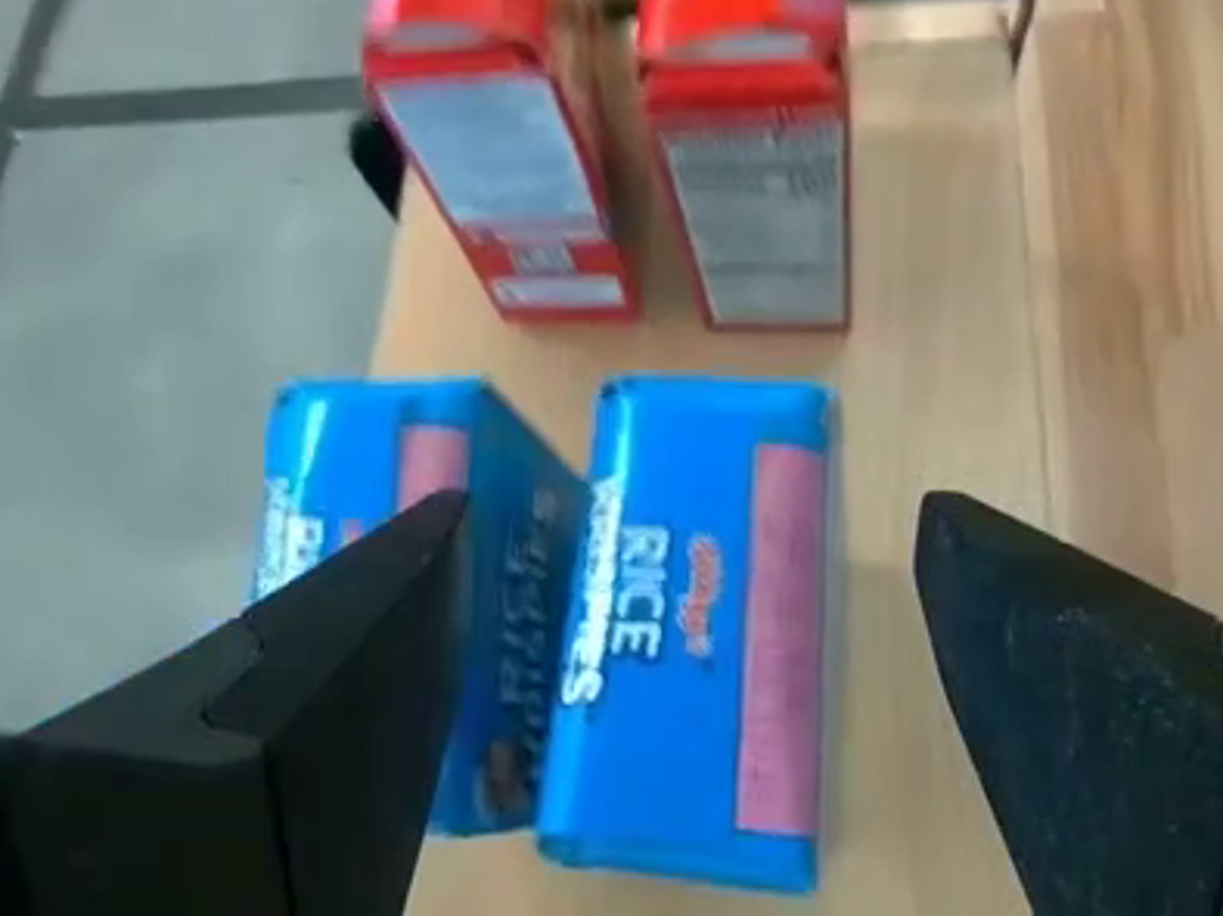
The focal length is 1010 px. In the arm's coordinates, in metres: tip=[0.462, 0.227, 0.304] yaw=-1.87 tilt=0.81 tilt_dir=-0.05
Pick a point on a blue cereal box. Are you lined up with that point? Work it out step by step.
Blue cereal box: at (690, 687)
Spot straight below the gripper: (758, 607)
Error right in the image ≈ -0.010 m
Error up in the image ≈ -0.011 m
Image right, in the arm's axes = (cos(yaw), sin(yaw)) = (cos(-1.87), sin(-1.87)) = (-0.295, -0.956)
Image up, in the arm's axes = (-sin(yaw), cos(yaw)) = (0.956, -0.295)
Move = error right × image right + error up × image up = -0.010 × (-0.295, -0.956) + (-0.011) × (0.956, -0.295) = (-0.008, 0.013) m
New position = tip + move = (0.462, 0.227) + (-0.008, 0.013) = (0.454, 0.240) m
Length of the move = √((-0.008)² + 0.013²) = 0.015 m
Lined up (within 0.02 m)? 0.015 < 0.02, so yes
